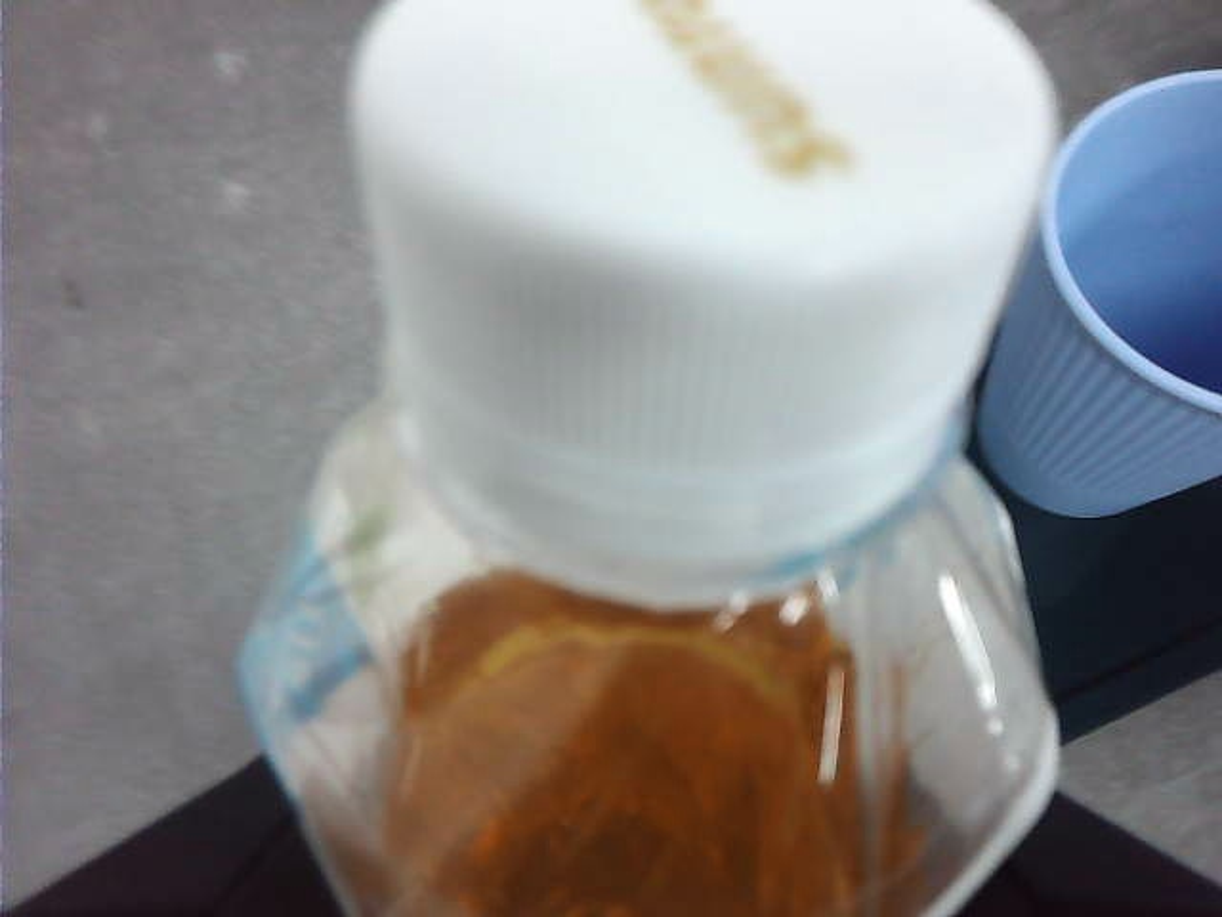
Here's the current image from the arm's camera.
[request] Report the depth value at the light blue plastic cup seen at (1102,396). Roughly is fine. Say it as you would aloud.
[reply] seven inches
